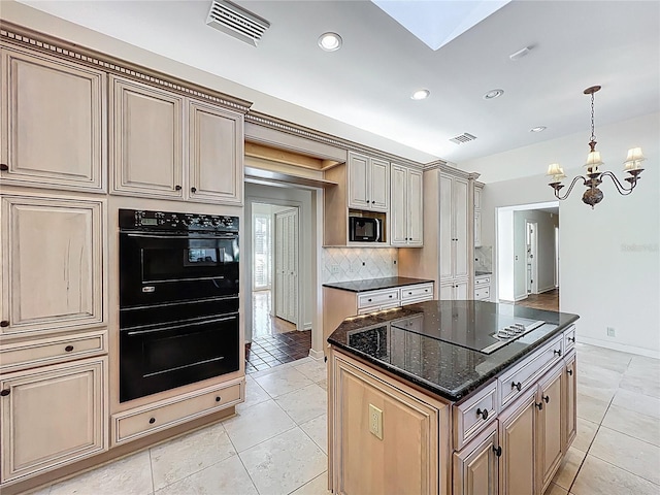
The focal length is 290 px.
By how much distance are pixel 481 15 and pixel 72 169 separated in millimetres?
2861

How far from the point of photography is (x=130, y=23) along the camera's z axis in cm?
216

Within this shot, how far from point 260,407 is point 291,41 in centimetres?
306

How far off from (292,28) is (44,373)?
8.98 ft

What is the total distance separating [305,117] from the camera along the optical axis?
3.51 metres

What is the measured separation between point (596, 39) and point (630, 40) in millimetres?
292

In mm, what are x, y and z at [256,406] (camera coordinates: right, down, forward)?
(-649, 1402, 2551)

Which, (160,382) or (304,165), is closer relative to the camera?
(160,382)

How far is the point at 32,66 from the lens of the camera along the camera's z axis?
1583 mm

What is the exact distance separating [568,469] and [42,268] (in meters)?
3.38

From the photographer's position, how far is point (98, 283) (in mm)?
1767

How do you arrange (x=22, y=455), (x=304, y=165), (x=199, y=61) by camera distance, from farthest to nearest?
1. (x=304, y=165)
2. (x=199, y=61)
3. (x=22, y=455)

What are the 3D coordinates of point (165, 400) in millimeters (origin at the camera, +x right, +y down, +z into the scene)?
(-1129, 1051, 1990)

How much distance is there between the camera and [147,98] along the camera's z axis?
75.7 inches

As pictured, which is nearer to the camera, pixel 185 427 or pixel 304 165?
pixel 185 427

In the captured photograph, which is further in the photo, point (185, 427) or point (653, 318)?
point (653, 318)

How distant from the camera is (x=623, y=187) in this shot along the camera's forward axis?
3.76 m

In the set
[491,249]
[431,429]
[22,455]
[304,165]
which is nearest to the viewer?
[431,429]

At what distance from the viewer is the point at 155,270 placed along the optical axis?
195cm

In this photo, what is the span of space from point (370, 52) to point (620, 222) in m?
4.03

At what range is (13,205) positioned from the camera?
5.08 feet

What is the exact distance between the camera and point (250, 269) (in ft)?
13.2

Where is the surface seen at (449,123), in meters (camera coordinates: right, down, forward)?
(1.59, -1.66, 3.87)
